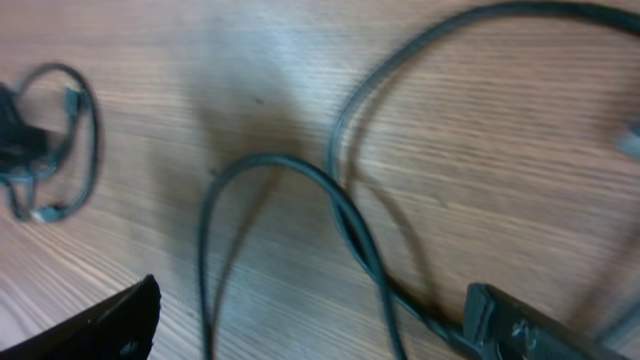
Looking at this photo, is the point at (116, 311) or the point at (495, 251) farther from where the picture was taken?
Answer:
The point at (495, 251).
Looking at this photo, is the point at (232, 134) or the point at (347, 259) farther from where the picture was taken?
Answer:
The point at (232, 134).
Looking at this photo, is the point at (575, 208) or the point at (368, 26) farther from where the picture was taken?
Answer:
The point at (368, 26).
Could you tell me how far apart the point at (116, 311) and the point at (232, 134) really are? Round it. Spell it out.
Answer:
Fourteen centimetres.
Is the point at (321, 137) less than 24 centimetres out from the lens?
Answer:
Yes.
